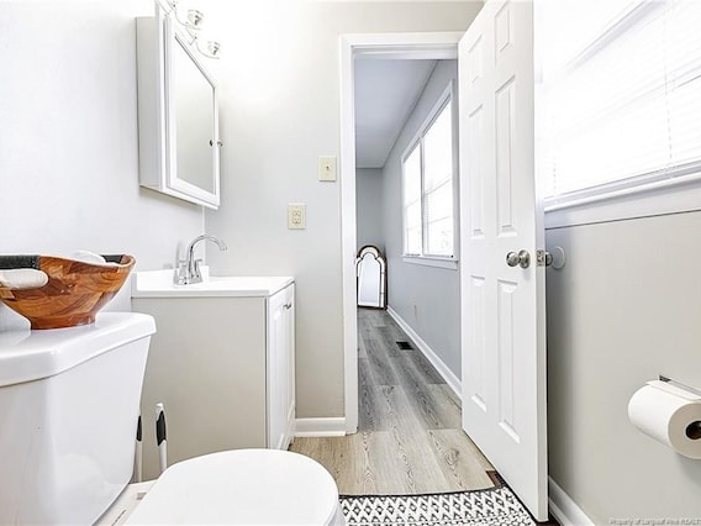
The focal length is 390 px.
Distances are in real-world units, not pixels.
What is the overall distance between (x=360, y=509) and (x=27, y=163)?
4.58 feet

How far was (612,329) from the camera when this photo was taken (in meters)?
1.06

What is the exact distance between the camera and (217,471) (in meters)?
0.76

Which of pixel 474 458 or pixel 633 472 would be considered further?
pixel 474 458

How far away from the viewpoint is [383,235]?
652 centimetres

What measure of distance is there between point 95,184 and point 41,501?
0.81 m

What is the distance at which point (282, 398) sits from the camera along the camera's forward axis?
1.53m

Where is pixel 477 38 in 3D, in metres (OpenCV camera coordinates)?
(0.53, -0.94, 1.64)

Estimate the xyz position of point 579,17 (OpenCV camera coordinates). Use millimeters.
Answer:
(704, -755, 1204)

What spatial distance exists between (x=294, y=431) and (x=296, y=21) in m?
2.00

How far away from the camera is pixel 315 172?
6.30ft

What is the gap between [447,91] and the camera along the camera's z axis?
8.94ft

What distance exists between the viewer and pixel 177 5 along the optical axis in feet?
4.87

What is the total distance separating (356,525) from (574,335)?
3.06 ft

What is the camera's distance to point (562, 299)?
4.26 ft

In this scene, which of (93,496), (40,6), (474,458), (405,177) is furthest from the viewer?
(405,177)

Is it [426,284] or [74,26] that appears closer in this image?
[74,26]

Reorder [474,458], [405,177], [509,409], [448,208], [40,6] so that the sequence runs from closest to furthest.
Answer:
[40,6] → [509,409] → [474,458] → [448,208] → [405,177]

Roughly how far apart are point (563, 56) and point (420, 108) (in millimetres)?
2596

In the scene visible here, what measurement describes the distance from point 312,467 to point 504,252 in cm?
102

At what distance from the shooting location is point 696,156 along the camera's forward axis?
828 millimetres

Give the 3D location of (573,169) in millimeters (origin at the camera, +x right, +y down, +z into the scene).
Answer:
(712, -298, 1250)

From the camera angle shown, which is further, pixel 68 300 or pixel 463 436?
pixel 463 436
